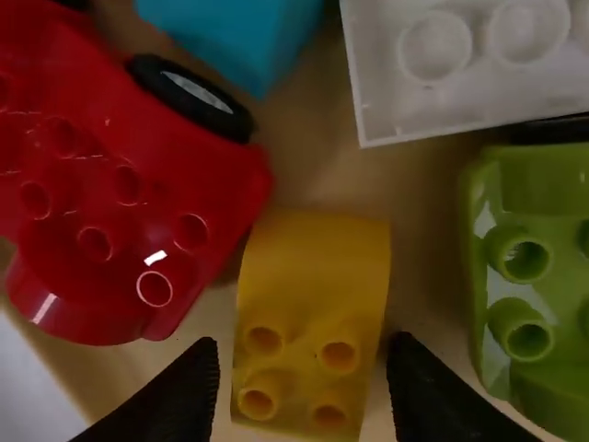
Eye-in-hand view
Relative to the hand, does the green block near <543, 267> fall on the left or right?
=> Right.
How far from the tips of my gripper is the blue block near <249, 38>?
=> 0.075 metres.
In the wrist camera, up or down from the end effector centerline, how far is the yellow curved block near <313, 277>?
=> 0.030 metres up.
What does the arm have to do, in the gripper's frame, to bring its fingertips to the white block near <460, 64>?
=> 0.025 metres to the right, then 0.070 metres up, then 0.006 metres back.
